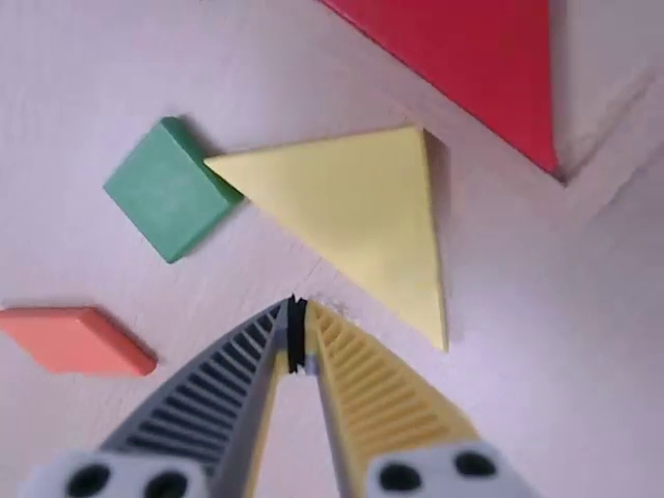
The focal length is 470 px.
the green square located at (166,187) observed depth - 6.2 in
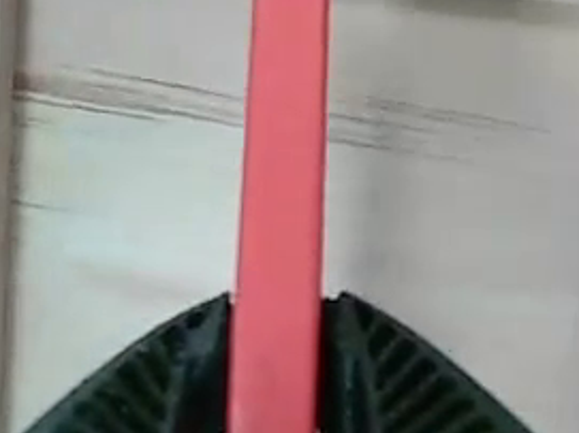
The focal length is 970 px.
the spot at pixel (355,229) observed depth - 6.4 in
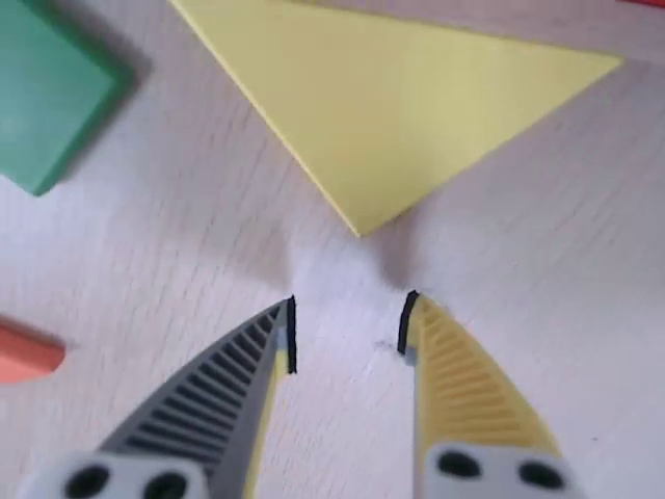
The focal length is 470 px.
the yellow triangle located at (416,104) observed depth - 4.3 in
